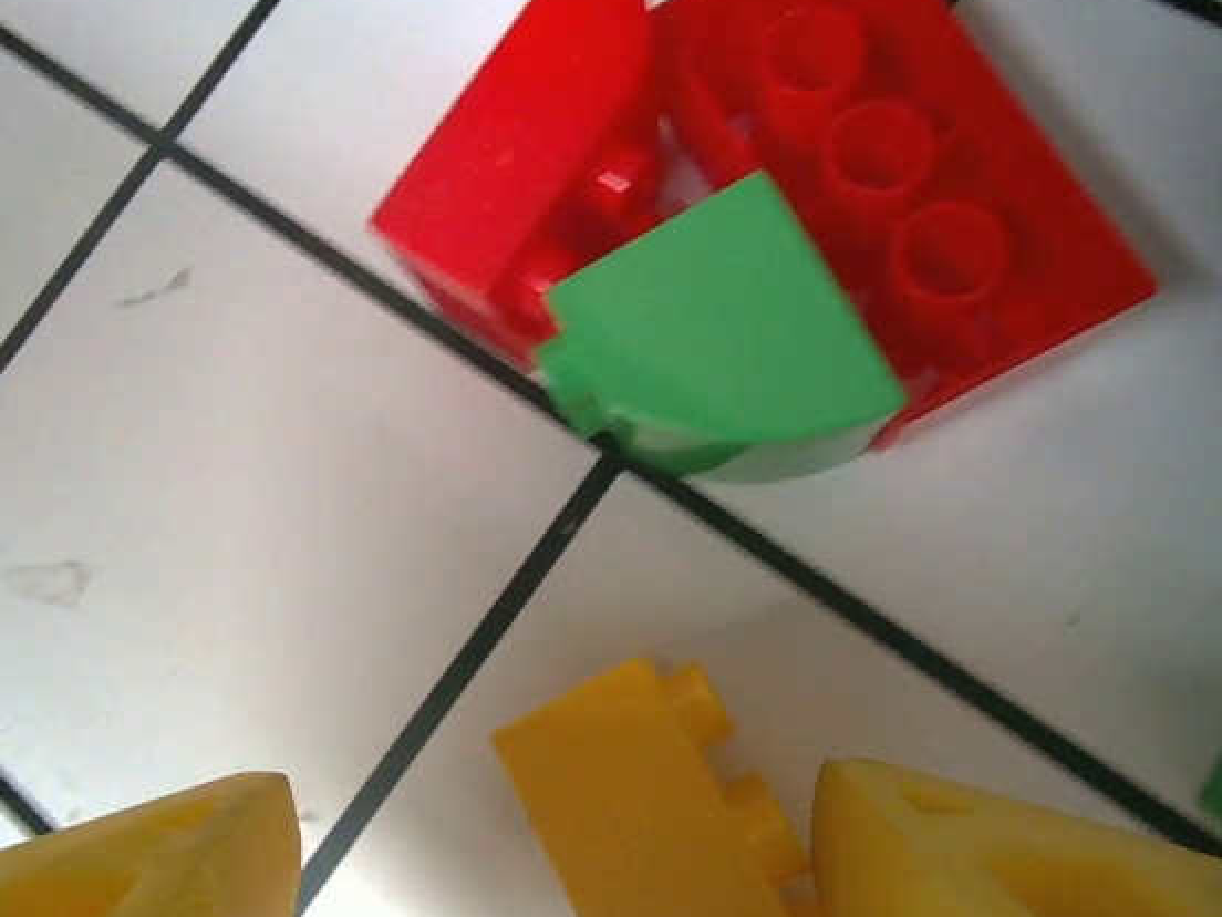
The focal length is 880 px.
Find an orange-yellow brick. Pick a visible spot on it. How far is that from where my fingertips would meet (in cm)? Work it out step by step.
Where the fingertips would meet: pixel (550, 812), depth: about 9.3 cm
Orange-yellow brick: pixel (656, 833), depth: about 10.6 cm
Ahead = object depth - fingertip depth = 10.6 - 9.3 = 1.3 cm
Right of the fingertips: about 1.3 cm
Down from the fingertips: about 0.7 cm
Distance = sqrt(ahead^2 + right^2 + down^2) = sqrt(1.3^2 + 1.3^2 + 0.7^2) = 2.0 cm
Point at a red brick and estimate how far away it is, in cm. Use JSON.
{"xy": [840, 149], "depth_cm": 10.6}
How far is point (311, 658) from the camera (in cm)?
13.2
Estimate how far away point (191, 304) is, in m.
0.147
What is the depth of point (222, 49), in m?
0.155
